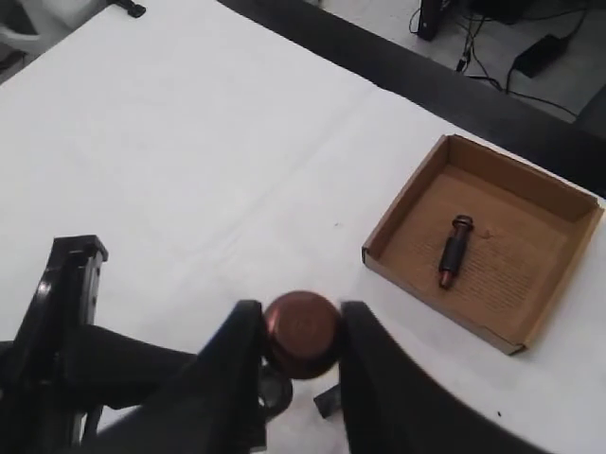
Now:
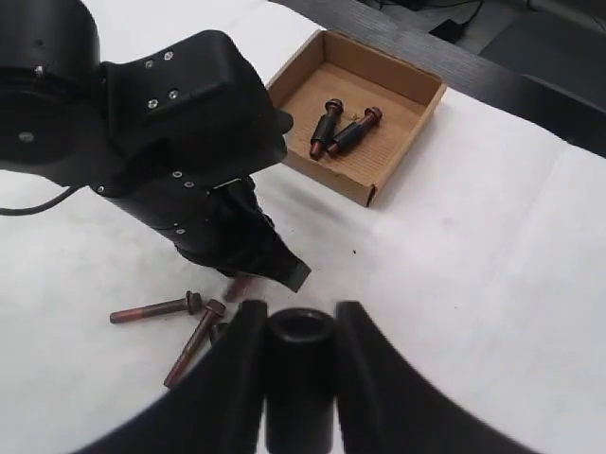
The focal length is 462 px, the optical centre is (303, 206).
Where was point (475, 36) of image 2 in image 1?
[580, 49]
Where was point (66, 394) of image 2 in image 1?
out of view
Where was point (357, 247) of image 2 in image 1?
[501, 408]
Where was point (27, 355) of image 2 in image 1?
out of view
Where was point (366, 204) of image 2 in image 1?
[509, 354]
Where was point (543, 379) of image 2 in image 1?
out of view
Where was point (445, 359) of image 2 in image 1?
out of view
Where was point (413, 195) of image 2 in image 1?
[564, 340]
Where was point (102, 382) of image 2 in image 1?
out of view
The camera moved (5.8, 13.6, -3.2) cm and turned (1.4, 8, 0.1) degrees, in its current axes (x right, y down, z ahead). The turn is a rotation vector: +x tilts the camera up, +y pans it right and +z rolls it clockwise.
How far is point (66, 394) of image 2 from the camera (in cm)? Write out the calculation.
In image 1: out of view, so can't triangulate
Depth ≈ 36.4 cm
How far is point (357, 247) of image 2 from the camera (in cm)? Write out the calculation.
In image 1: (501, 408)
Lens distortion: small
With the camera's turn undone = (501, 408) rotated by (-1.4, -8, -0.1) degrees = (431, 411)
Parallax in y = 411 - 247 = 164 px
Pixels from centre = 411 - 206 = 205 px
Depth = (focal length * move down - pixels from centre * move ahead) / parallax = (462 * 13.6 - 205 * (-3.2)) / 164 = (6283.2 - (-656)) / 164 = 6939.2 / 164 = 42.3 cm
